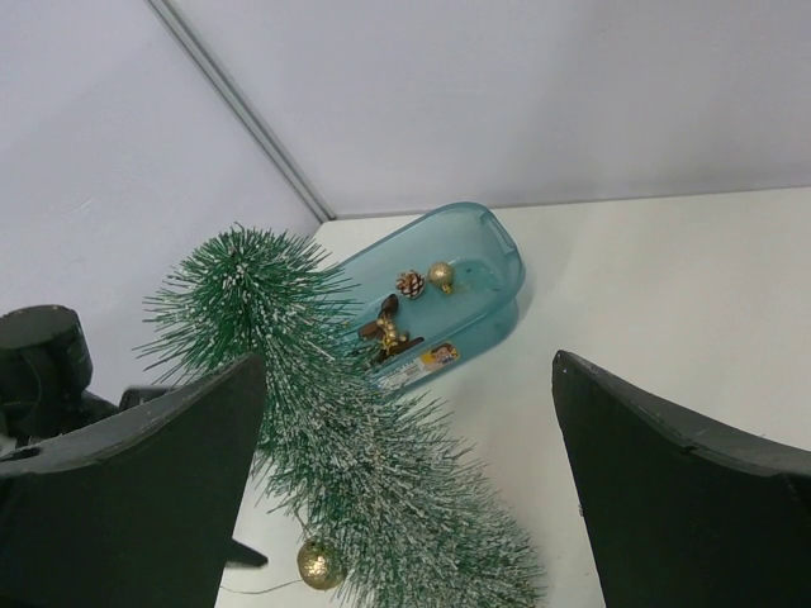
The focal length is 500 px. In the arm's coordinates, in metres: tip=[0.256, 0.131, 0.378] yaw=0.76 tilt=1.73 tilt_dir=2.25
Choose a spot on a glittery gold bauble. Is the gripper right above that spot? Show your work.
Glittery gold bauble: pixel (322, 570)
Spot straight below the gripper: below the image
Offset right in the image ≈ -0.174 m
Offset up in the image ≈ 0.038 m
Image right, in the arm's axes = (cos(yaw), sin(yaw)) = (cos(0.76), sin(0.76)) = (0.725, 0.689)
Image up, in the arm's axes = (-sin(yaw), cos(yaw)) = (-0.689, 0.725)
Move = offset right · image right + offset up · image up = -0.174 · (0.725, 0.689) + 0.038 · (-0.689, 0.725) = (-0.152, -0.092) m
New position = tip + move = (0.256, 0.131) + (-0.152, -0.092) = (0.104, 0.039) m
Length of the move = √((-0.152)² + (-0.092)²) = 0.178 m
Lined up (within 0.02 m)? 0.178 ≥ 0.02, so no
